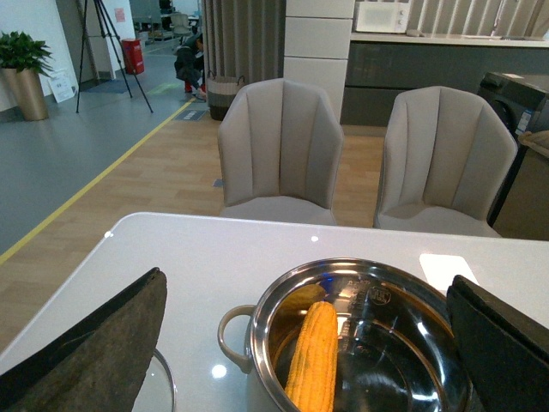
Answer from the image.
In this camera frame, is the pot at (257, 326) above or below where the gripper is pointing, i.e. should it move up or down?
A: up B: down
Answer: B
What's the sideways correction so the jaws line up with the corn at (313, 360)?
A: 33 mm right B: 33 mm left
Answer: A
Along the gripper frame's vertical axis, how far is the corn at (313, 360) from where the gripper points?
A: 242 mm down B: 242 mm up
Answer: A
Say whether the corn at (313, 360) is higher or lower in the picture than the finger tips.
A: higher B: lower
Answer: B
